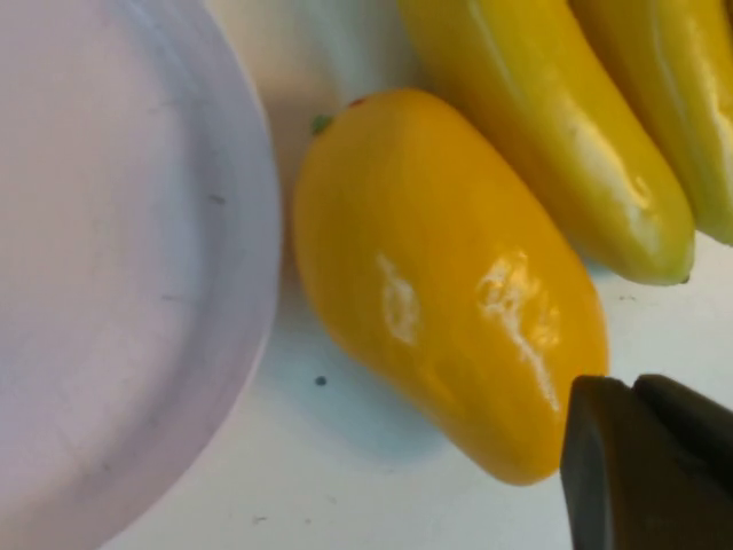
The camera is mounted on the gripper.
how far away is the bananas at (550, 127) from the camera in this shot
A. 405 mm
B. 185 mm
B

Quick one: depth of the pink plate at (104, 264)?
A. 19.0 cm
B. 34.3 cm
A

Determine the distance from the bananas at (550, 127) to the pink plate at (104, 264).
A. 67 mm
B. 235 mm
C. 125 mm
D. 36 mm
C

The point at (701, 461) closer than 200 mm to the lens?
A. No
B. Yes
B

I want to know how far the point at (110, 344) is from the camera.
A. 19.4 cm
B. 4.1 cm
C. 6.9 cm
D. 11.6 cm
A

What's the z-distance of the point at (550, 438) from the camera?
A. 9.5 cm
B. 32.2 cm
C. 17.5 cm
C

